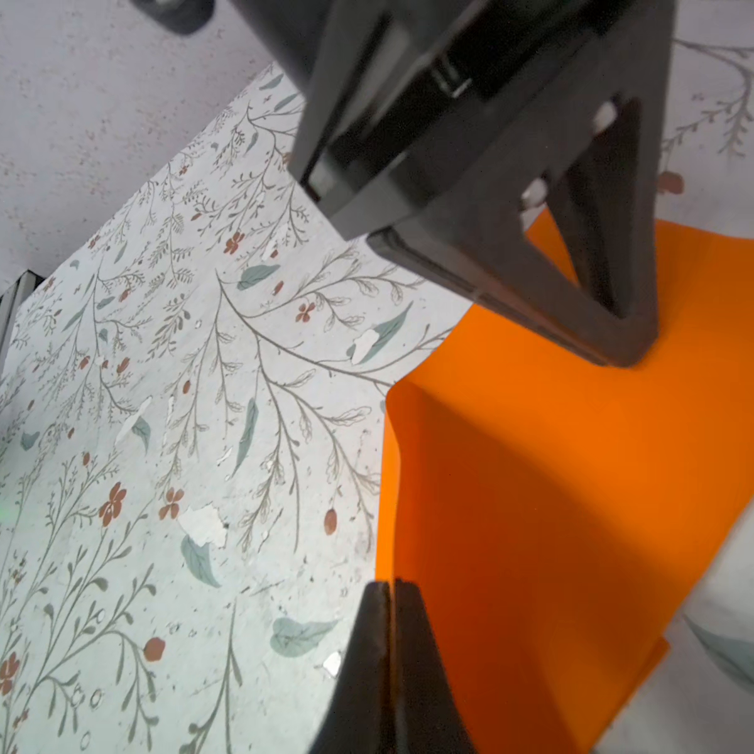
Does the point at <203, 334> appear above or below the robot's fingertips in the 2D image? above
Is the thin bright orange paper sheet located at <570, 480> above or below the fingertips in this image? above
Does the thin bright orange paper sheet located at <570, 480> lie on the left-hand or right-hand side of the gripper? right
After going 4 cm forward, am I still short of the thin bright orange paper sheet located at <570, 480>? no
